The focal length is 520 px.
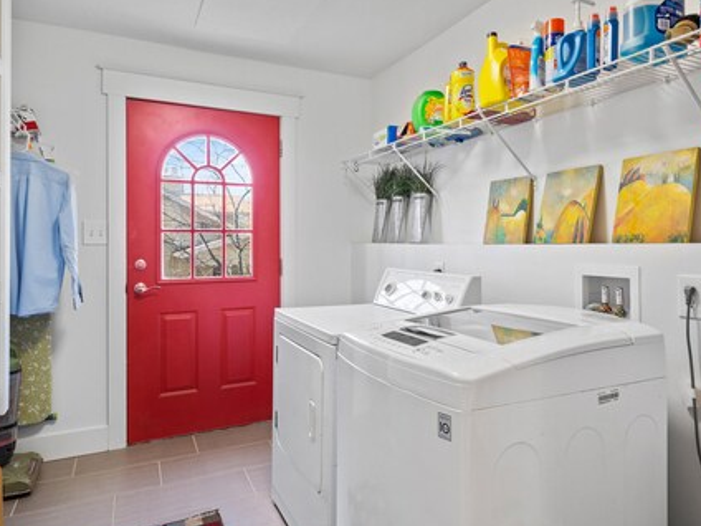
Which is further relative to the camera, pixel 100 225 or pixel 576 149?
pixel 100 225

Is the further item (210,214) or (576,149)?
(210,214)

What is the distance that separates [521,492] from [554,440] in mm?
129

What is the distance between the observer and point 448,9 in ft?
7.97

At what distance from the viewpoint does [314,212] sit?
345 cm

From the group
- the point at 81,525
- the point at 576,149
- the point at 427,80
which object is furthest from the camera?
the point at 427,80

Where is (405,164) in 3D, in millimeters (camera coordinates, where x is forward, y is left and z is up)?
(2885, -319, 560)

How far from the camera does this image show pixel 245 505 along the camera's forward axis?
2388 millimetres

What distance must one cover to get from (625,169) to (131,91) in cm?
260

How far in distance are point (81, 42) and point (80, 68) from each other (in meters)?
0.14

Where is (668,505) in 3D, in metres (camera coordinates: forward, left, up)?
(1.47, -0.93, -0.71)

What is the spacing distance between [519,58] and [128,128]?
2.22m

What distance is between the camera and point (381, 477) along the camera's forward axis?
1.29 meters

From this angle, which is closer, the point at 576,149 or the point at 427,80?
the point at 576,149

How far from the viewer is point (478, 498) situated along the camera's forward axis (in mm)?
1022

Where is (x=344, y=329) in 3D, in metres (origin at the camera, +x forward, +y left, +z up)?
(1.70, 0.01, -0.21)

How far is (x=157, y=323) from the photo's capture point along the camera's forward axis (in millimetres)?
3124

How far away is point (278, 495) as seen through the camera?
2292 mm

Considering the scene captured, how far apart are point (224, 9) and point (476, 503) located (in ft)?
7.84

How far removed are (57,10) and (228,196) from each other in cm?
125

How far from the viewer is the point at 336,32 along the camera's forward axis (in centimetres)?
277

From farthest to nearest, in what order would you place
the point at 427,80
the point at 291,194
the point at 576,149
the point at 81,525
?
the point at 291,194, the point at 427,80, the point at 81,525, the point at 576,149

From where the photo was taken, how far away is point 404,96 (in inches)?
123
